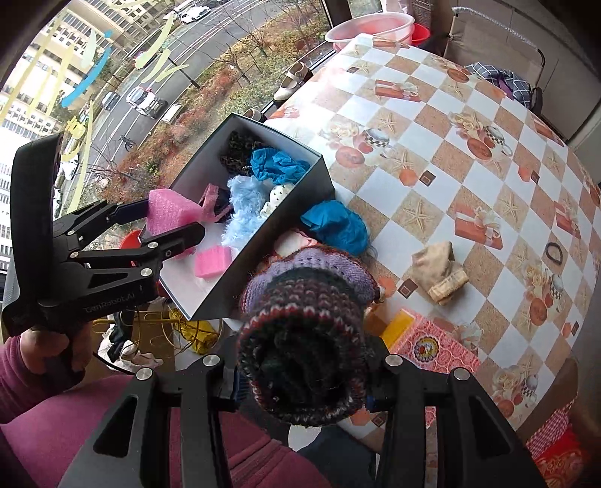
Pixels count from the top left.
Taking depth into account, what's the distance between point (464, 315) and point (471, 196)? Answer in a sentence. The vector from point (464, 315) to point (471, 196) has a length of 7.3 inches.
Depth of the knitted hat @ (303, 338) from the viewer? Answer in a sentence. The knitted hat @ (303, 338) has a depth from the camera of 2.7 inches.
which is nearer, point (338, 321) or point (344, 154)
Answer in a sentence. Of point (338, 321) and point (344, 154), nearest the camera position is point (338, 321).
how far the knitted hat @ (303, 338) from point (344, 154)
Answer in a sentence. Point (344, 154) lies at a distance from the knitted hat @ (303, 338) of about 14.3 inches.
Depth of point (284, 127) from the viewer? Answer in a sentence. The depth at point (284, 127) is 16.2 inches.
From this vantage point, how far off is point (464, 315)? Answer in a sentence. The camera is separated from point (464, 315) by 10.7 inches.
For this image, determine the depth of point (157, 350). Answer in a sentence. Point (157, 350) lies at roughly 34.3 inches from the camera.
